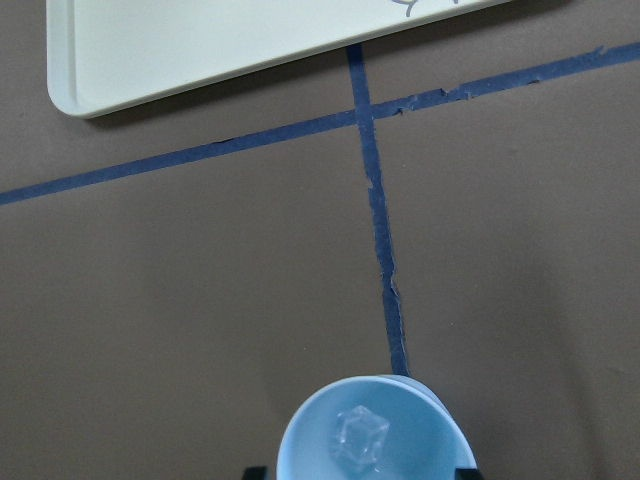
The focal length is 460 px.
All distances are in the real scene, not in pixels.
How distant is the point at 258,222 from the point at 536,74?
0.185 m

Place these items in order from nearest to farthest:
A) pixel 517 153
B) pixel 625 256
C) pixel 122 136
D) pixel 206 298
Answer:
pixel 625 256 < pixel 517 153 < pixel 206 298 < pixel 122 136

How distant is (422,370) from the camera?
0.256 metres

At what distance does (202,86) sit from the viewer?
0.315m

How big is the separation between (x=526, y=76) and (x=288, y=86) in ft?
0.472

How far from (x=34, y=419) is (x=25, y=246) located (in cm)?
12.2

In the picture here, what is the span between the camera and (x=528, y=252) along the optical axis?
0.250 m

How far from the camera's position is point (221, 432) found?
0.280 metres

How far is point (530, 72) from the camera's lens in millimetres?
264

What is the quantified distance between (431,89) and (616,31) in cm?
10.3

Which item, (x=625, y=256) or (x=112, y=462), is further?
(x=112, y=462)

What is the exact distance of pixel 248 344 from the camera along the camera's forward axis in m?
0.284

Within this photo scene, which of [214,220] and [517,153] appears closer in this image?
[517,153]

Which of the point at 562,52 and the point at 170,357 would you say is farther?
the point at 170,357

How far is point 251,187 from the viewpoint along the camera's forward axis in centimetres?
29.9

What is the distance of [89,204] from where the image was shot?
0.330m

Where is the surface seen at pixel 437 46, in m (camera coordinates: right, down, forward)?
(0.070, -0.116, 0.280)

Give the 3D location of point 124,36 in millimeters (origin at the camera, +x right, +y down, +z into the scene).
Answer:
(-145, -149, 341)

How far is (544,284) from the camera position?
24.6 cm

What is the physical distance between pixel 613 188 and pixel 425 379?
0.143m

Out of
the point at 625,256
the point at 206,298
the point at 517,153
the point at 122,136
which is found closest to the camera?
the point at 625,256

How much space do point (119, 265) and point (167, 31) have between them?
0.170 meters

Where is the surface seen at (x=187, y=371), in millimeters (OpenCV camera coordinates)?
(-84, 84, 292)
